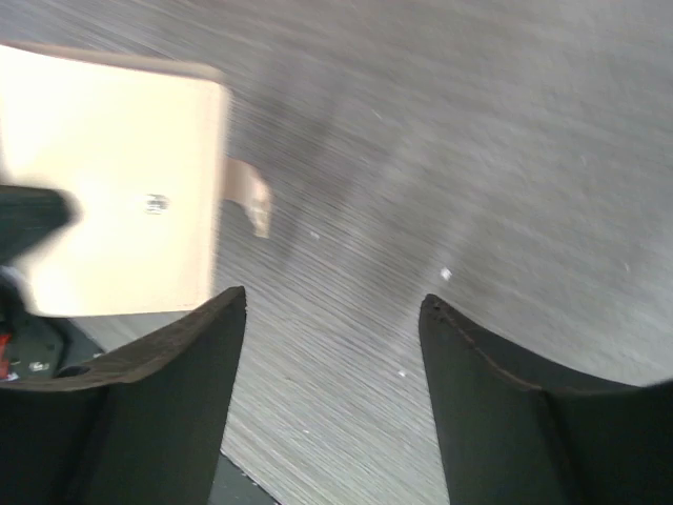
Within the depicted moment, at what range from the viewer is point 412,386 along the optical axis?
0.754 feet

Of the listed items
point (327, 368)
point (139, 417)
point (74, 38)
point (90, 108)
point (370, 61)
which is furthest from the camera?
point (74, 38)

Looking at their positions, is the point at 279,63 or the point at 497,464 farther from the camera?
the point at 279,63

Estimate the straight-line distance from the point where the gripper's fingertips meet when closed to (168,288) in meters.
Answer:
0.08

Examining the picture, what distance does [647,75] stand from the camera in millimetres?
178

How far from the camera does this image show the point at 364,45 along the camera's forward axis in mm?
229

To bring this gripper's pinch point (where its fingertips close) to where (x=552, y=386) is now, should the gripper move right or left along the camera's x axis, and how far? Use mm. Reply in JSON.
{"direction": "right", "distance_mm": 38}

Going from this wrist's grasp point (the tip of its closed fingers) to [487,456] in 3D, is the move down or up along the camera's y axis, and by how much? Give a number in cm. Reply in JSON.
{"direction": "down", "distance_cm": 2.3}

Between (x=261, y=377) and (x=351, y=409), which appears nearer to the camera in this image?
(x=351, y=409)

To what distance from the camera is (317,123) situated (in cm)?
24.4

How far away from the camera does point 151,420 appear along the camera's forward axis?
76mm

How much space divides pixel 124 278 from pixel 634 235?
22.7 centimetres

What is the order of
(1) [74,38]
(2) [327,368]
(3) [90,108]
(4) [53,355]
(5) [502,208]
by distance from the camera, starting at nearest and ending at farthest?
(3) [90,108], (5) [502,208], (2) [327,368], (1) [74,38], (4) [53,355]

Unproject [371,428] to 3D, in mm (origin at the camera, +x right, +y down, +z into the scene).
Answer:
(20, 104, 242)

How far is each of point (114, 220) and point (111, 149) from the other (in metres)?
0.03

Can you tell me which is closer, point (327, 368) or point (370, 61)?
point (370, 61)

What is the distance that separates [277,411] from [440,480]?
107 mm

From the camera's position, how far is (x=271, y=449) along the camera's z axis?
0.27 m

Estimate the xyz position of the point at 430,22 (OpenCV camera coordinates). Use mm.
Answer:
(48, -120, 214)

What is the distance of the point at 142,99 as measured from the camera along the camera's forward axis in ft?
0.49

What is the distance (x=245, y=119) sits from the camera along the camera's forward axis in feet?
0.87

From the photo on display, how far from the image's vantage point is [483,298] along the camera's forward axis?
0.21 m

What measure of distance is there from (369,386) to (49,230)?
6.97 inches

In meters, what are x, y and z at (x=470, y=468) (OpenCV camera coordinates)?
(0.030, 0.049, 0.092)

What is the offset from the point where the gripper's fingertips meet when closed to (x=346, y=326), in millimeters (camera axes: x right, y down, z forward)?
(8, 26, 95)

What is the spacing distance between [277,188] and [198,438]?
178 millimetres

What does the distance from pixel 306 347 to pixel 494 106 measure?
17.2cm
